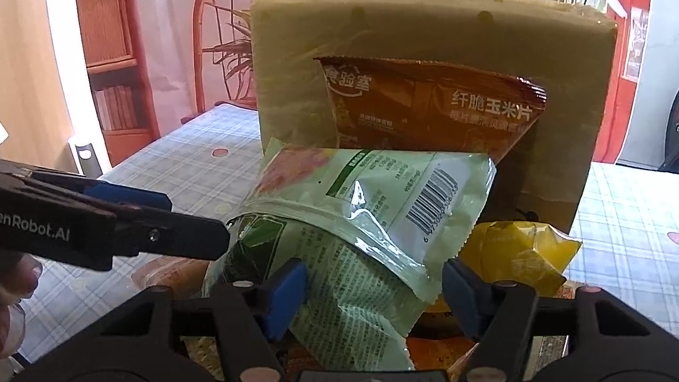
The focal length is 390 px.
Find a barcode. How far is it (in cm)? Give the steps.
Location: (428, 209)
Endpoints: (420, 193), (447, 210)
Apparent size = √((447 − 420)² + (210 − 193)²) = 32 px
Real size ≈ 1.4 cm
Distance = focal length × real size ÷ apparent size = 390 × 1.4 ÷ 32 = 17.1 cm
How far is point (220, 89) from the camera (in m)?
0.721
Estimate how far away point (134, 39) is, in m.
0.662
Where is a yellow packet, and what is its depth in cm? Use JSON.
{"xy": [531, 253], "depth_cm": 19.4}
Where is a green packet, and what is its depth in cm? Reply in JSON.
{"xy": [374, 223], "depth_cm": 15.1}
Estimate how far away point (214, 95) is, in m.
0.730
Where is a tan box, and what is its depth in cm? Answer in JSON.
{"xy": [560, 46], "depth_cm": 22.0}
